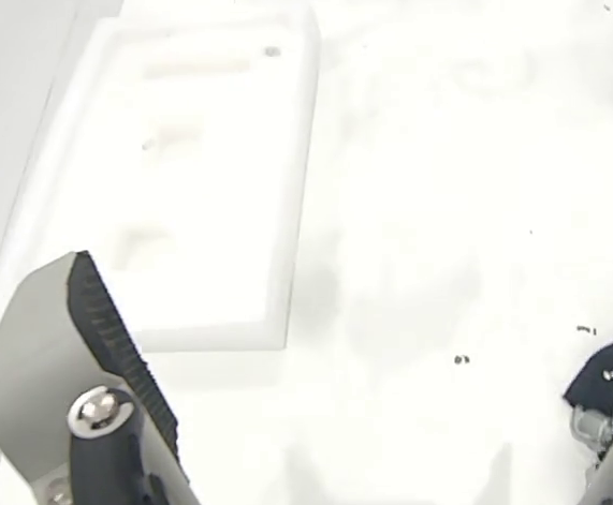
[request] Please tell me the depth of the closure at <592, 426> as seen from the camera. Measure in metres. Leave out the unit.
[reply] 0.258
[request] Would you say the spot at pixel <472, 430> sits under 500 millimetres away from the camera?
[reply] yes
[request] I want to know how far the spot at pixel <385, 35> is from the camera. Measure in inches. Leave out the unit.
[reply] 18.5
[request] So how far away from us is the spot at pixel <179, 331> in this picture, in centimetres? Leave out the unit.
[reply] 32.9
